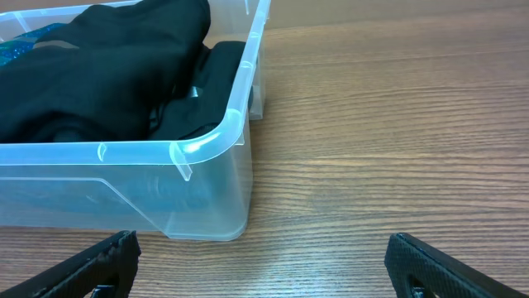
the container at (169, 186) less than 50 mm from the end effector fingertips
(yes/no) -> no
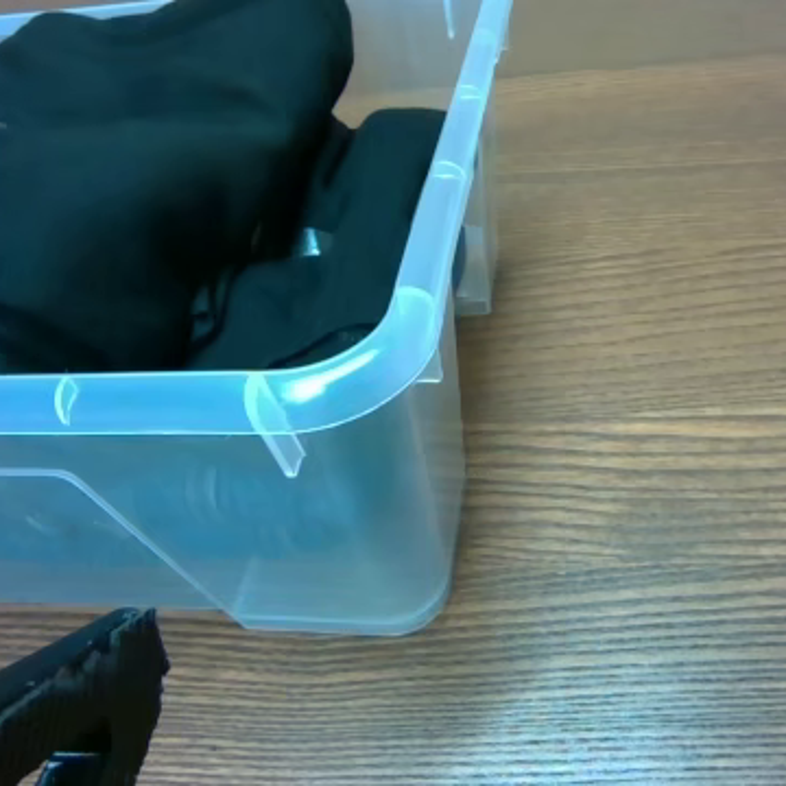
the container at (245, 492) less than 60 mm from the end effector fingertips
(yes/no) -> no
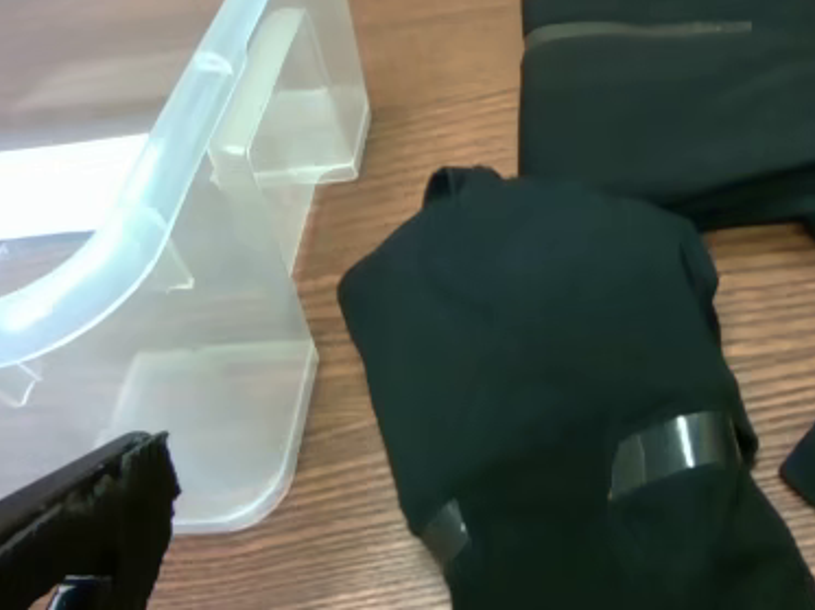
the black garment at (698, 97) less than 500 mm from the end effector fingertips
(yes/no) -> yes
